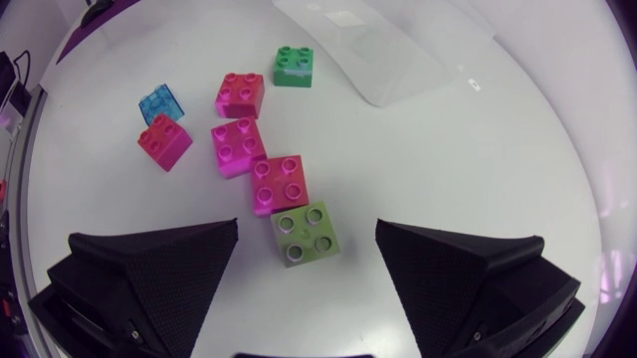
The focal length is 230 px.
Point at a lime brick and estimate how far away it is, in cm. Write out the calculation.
Pixel: (310, 237)
Opposite edges: (277, 242), (331, 226)
Apparent size = √((331 - 277)² + (242 - 226)²) = 56 px
Real size ≈ 3.1 cm
Depth = focal length · real size / apparent size = 230 · 3.1 / 56 = 12.7 cm
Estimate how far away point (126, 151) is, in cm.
15.2
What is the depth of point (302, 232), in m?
0.119
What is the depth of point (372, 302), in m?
0.121
